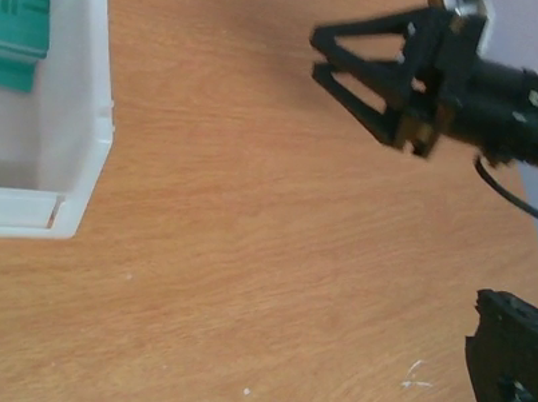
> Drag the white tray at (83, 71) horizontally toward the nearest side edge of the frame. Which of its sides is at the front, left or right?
Left.
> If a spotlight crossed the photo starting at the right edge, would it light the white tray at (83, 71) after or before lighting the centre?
After.
